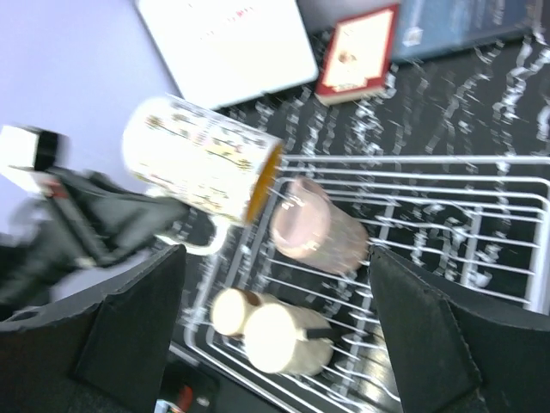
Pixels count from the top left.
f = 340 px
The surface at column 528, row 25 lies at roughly forty-seven centimetres from the camera.
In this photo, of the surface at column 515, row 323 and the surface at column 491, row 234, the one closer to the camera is the surface at column 515, row 323.
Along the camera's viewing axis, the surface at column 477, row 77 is fifty centimetres out.
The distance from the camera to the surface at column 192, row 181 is twenty-seven centimetres.
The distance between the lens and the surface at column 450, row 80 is fifty-two centimetres.
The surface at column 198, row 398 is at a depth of fifty-seven centimetres.
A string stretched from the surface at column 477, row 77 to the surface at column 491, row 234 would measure twenty-five centimetres.
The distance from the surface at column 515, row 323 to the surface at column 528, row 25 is fifty-eight centimetres.
